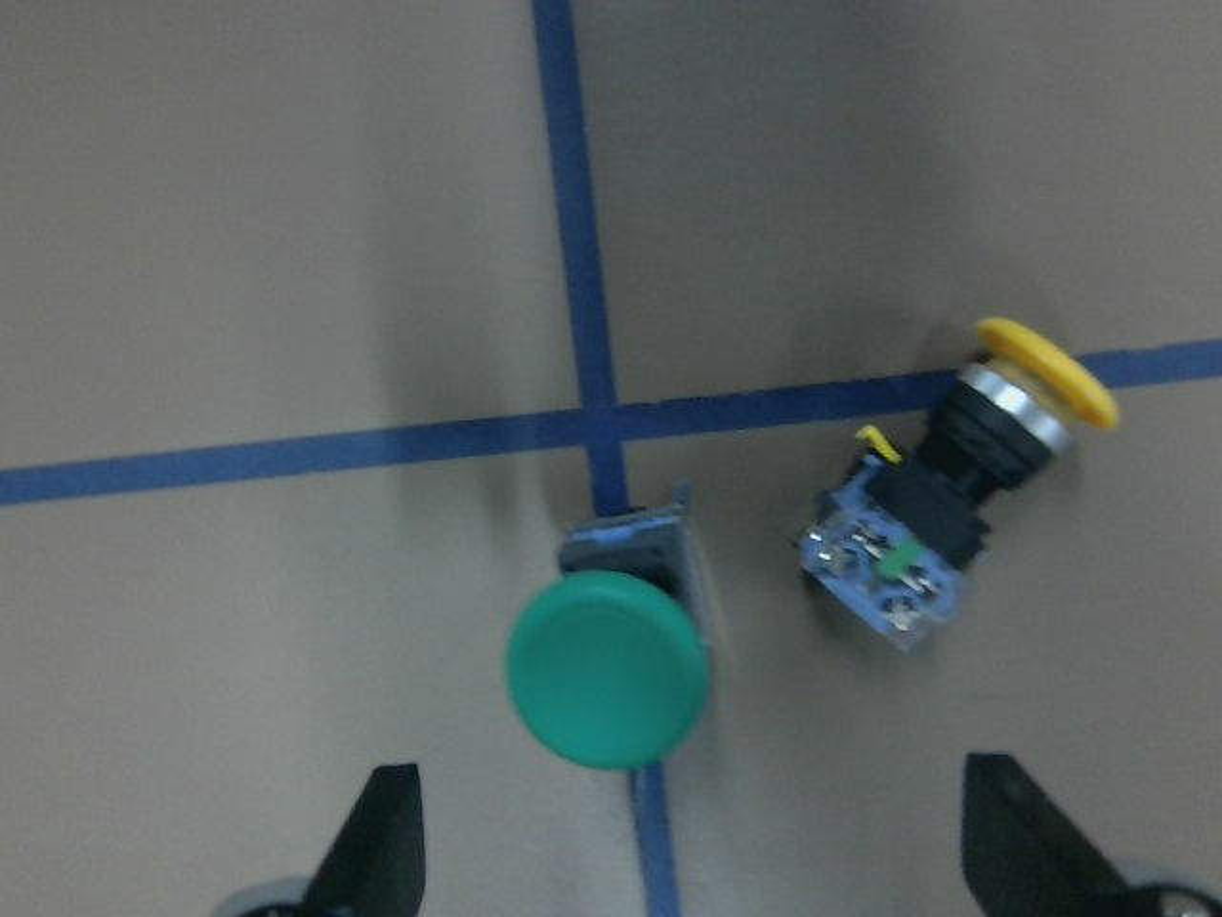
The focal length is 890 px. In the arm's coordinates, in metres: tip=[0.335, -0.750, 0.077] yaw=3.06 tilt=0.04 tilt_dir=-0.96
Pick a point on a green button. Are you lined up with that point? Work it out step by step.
Green button: pixel (608, 667)
Spot straight below the gripper: (683, 763)
Gap right in the image ≈ -0.014 m
Gap up in the image ≈ 0.019 m
Image right, in the arm's axes = (cos(yaw), sin(yaw)) = (cos(3.06), sin(3.06)) = (-0.997, 0.082)
Image up, in the arm's axes = (-sin(yaw), cos(yaw)) = (-0.082, -0.997)
Move = gap right · image right + gap up · image up = -0.014 · (-0.997, 0.082) + 0.019 · (-0.082, -0.997) = (0.012, -0.020) m
New position = tip + move = (0.335, -0.750) + (0.012, -0.020) = (0.347, -0.770) m
Distance to move = √(0.012² + (-0.020)²) = 0.023 m
Lined up (within 0.02 m)? 0.023 ≥ 0.02, so no
